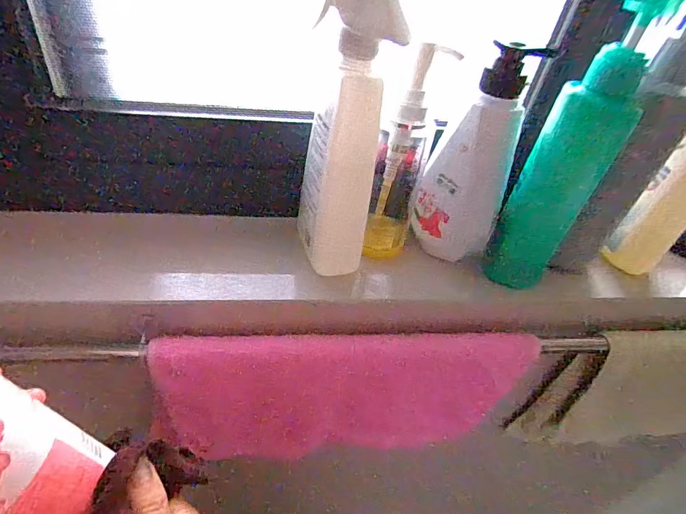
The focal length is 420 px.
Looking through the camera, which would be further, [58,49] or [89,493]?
[58,49]

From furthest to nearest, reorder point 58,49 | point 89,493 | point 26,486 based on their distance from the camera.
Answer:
point 58,49 → point 89,493 → point 26,486

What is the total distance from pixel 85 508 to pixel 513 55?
41.8 centimetres

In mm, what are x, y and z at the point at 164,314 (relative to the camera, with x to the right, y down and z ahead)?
(-157, 50, 363)

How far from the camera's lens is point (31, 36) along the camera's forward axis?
355 millimetres

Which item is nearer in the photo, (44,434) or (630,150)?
(44,434)

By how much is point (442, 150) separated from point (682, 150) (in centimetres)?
23.1

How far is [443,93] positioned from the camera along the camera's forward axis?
0.358m

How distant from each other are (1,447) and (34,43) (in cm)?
34.6

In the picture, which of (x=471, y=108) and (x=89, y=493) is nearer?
(x=89, y=493)

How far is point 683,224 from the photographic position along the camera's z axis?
0.445m

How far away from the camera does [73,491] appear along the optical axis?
215 millimetres

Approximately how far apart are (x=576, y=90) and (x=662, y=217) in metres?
0.189

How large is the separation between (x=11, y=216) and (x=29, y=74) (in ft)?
0.448

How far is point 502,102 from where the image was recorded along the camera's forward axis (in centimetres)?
35.5

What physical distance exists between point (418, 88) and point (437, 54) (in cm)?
2.8

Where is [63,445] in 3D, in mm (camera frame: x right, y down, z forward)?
(-150, 101, 218)

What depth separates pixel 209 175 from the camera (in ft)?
1.414

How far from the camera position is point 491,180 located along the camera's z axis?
400 millimetres

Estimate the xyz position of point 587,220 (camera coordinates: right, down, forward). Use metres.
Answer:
(0.240, -0.036, 0.432)

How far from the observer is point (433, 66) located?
0.337m

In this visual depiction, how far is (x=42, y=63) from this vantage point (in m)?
0.368

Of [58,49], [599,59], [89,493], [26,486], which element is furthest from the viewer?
[58,49]
